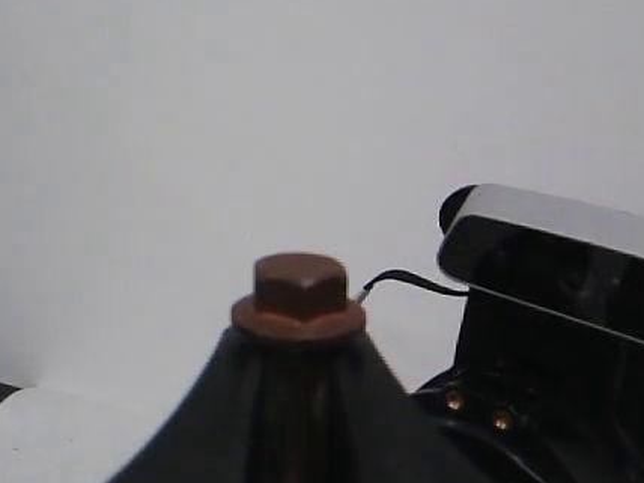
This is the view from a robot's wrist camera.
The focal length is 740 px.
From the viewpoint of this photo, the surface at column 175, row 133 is 65 cm away.
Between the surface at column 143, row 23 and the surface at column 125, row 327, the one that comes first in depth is the surface at column 143, row 23.
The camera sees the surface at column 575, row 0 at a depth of 54 cm.
